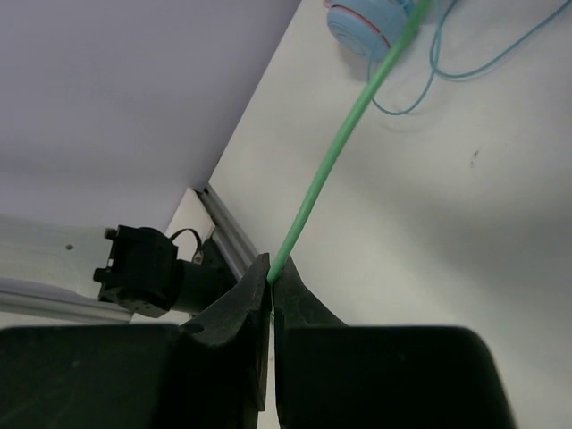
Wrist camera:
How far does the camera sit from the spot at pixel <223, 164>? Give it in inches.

Approx. 23.7 in.

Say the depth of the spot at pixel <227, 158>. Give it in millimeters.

Approx. 595 mm.

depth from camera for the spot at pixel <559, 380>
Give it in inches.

Approx. 6.6 in.

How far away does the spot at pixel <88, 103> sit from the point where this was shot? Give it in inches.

Approx. 22.1 in.

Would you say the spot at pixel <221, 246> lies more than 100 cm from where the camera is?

No.

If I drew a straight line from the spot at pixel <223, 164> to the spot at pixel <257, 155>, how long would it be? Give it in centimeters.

Approx. 11.6 cm.

